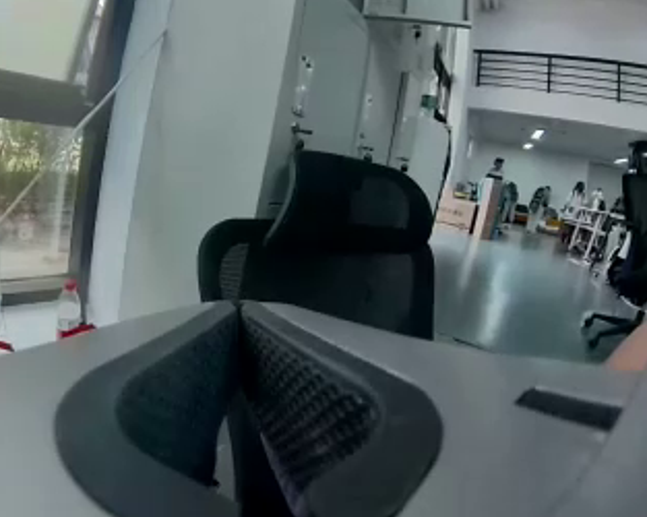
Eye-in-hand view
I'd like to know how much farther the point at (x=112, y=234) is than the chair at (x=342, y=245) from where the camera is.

Estimated 25.1 centimetres.

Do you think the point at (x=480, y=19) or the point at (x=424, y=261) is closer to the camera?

The point at (x=424, y=261) is closer to the camera.

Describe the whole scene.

This is an indoor space with white walls and a shiny floor, seen past a dark gripper in the foreground. A black chair stands in the middle, with a window on the left. On the right, the room opens up to a far area with several people, and a railing runs along an upper level.

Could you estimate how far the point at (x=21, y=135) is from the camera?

About 62.3 centimetres.

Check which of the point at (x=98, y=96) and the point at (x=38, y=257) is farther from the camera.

Looks like the point at (x=38, y=257).

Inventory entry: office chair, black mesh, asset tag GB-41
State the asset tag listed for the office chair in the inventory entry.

The asset tag listed for the office chair is GB-41.

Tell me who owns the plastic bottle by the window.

I can't tell from the photo who owns the bottle.

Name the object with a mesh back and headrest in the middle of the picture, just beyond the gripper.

It is a black office chair.

